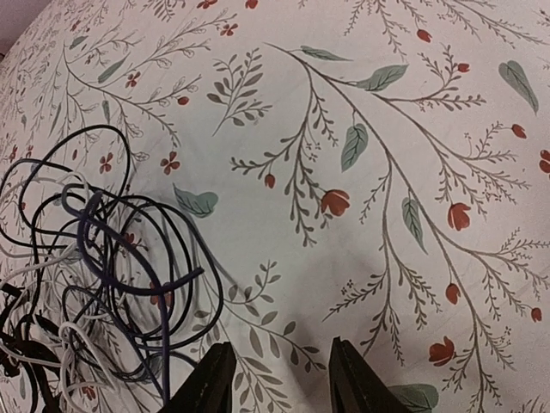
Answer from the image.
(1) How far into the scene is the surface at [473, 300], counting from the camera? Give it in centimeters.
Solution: 9.5 centimeters.
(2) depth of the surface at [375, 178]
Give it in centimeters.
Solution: 11.8 centimeters.
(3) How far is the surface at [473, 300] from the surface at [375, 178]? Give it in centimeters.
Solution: 6.6 centimeters.
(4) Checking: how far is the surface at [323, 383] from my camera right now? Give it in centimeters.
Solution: 10.4 centimeters.
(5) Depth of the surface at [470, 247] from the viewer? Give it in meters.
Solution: 0.100 meters.
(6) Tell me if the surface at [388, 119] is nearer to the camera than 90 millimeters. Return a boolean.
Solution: False
